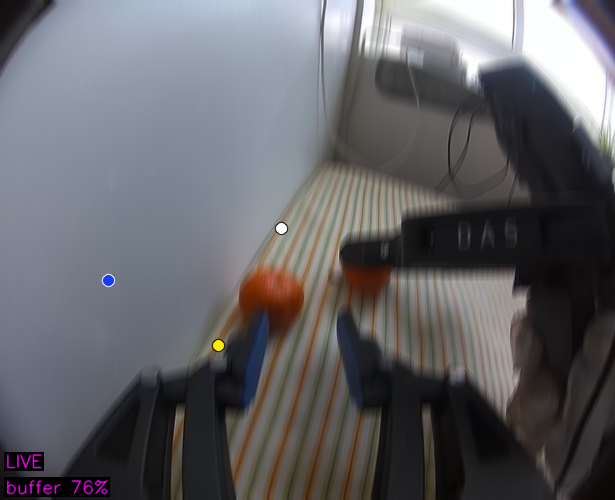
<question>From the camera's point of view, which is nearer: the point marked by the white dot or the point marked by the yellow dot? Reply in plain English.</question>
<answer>It looks like the point marked by the yellow dot is nearer.</answer>
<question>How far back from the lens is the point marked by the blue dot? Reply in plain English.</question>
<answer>About 5.5 cm.</answer>
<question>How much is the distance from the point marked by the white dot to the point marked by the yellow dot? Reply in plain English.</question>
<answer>roughly 11.7 cm</answer>
